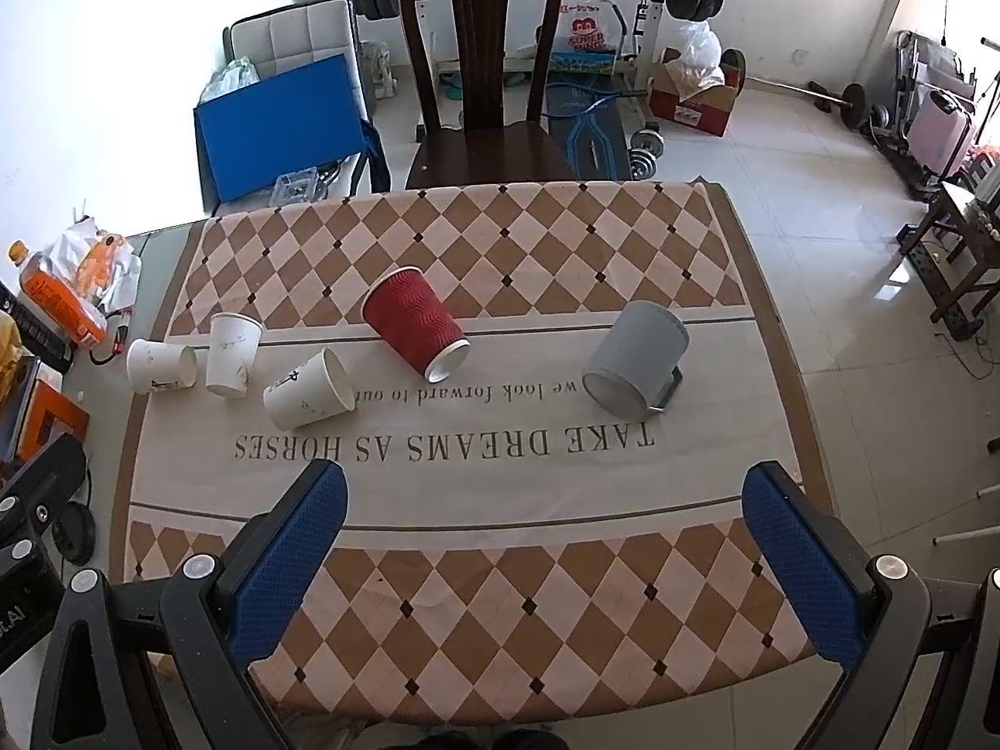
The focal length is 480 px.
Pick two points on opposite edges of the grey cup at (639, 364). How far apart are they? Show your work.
Real size ≈ 12.6 cm
Edges: (608, 411), (673, 314)
Apparent size = √((673 - 608)² + (411 - 314)²) = 117 px
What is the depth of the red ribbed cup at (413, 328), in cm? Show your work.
Real size ≈ 7.2 cm
Edges: (394, 348), (440, 302)
Apparent size = √((440 - 394)² + (348 - 302)²) = 65 px
Depth = focal length × real size / apparent size = 480 × 7.2 / 65 = 53.2 cm
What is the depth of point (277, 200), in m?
1.063
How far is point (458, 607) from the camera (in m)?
0.407
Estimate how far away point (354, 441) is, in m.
0.493
